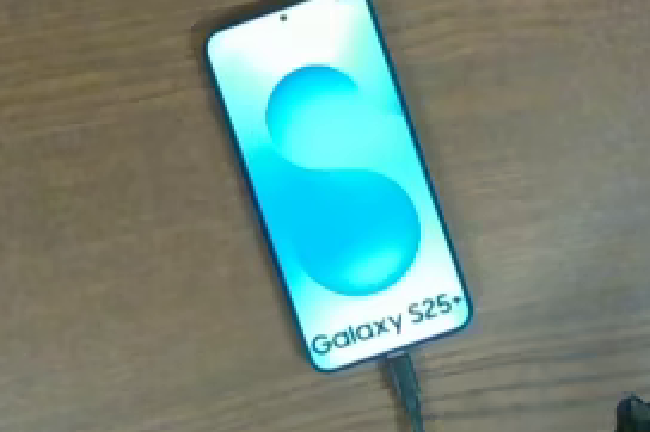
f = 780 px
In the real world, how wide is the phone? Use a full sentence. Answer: A grasp on the phone requires a jaw opening of about 0.075 m.
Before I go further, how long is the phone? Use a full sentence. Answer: The actual length of the phone is close to 0.158 m.
